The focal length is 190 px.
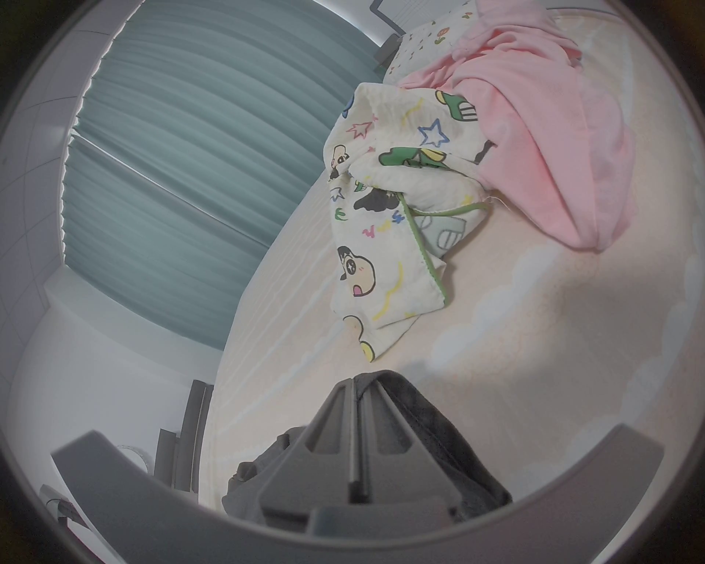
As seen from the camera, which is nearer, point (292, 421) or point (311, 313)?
point (292, 421)

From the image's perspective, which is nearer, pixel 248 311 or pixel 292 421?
pixel 292 421

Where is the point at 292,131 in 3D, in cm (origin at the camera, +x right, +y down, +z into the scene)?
(-39.7, -101.1, 103.7)

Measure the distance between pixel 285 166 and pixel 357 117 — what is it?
1319 mm

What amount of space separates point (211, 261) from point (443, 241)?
1.841 meters

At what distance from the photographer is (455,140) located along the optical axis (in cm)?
9.6

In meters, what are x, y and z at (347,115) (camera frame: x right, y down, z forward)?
(-0.003, -0.142, 0.130)

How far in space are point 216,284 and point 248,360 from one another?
5.164ft

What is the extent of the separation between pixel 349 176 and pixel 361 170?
0.216ft

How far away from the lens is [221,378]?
0.625 m

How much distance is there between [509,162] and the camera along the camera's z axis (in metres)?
0.066

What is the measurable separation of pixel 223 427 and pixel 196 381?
79.18 inches

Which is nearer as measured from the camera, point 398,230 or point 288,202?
point 398,230

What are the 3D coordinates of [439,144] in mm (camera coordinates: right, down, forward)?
(59, -93, 103)

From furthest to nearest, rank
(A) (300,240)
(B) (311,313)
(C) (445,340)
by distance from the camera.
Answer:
(A) (300,240), (B) (311,313), (C) (445,340)

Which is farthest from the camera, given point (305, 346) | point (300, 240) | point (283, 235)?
point (283, 235)

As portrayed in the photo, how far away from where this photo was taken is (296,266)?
1.285ft

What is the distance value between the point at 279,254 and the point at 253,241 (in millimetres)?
948

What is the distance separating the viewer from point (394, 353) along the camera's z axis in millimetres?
117

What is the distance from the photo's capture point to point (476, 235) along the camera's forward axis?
105 mm

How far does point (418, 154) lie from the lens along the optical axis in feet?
0.343

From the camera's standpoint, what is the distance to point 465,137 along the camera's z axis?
0.090 meters

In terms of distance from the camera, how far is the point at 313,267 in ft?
1.003
